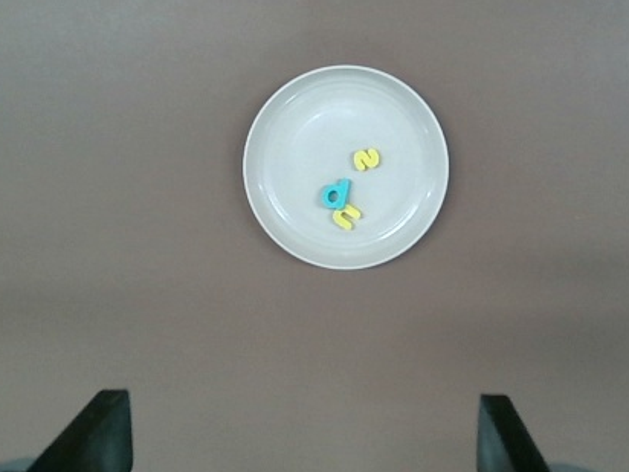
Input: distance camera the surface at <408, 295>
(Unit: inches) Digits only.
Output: 24.2
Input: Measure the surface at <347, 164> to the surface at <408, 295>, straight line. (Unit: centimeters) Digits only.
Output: 15.1
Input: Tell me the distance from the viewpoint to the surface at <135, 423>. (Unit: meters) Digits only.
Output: 0.675
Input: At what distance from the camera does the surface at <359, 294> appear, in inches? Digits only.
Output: 24.3
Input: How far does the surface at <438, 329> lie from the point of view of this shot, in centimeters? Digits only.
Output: 61.9
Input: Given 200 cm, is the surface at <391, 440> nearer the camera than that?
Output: yes
